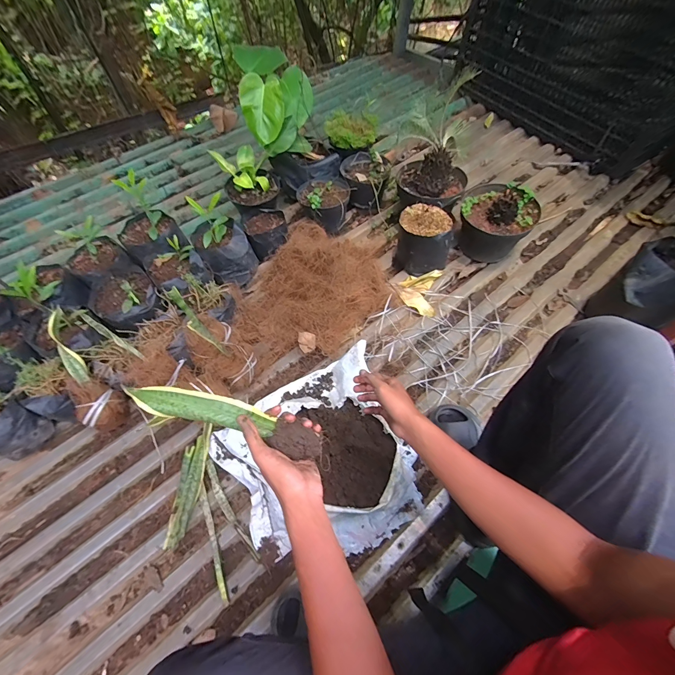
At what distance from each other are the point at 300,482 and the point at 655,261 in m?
0.906

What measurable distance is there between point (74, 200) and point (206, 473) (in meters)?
1.182

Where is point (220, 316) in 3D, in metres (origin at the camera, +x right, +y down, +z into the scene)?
(-0.301, -0.054, 0.829)

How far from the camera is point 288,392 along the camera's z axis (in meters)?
0.803

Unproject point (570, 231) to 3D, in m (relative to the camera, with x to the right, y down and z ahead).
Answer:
(0.781, -0.354, 1.080)

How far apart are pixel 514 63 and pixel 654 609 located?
78.43 inches

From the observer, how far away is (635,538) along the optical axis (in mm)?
348

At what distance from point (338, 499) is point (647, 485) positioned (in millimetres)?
489

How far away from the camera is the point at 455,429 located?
70.5 centimetres

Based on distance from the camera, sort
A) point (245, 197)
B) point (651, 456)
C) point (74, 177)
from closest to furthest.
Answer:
1. point (651, 456)
2. point (245, 197)
3. point (74, 177)

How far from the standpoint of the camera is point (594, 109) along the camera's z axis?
121.9 centimetres

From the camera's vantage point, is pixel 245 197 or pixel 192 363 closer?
pixel 192 363

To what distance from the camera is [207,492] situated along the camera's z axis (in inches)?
27.89

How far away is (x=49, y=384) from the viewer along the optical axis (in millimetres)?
737

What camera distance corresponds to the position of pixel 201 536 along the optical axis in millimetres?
677

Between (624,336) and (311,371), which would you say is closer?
(624,336)

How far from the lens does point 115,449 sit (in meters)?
0.764

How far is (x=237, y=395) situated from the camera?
79.6 cm

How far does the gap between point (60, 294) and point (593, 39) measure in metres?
2.037

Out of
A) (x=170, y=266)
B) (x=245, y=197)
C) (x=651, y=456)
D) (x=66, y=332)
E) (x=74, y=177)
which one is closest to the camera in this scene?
(x=651, y=456)

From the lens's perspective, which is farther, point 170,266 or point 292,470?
point 170,266

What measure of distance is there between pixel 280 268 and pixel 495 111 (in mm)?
1360

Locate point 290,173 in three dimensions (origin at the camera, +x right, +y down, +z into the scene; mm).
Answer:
(-158, -555, 1089)
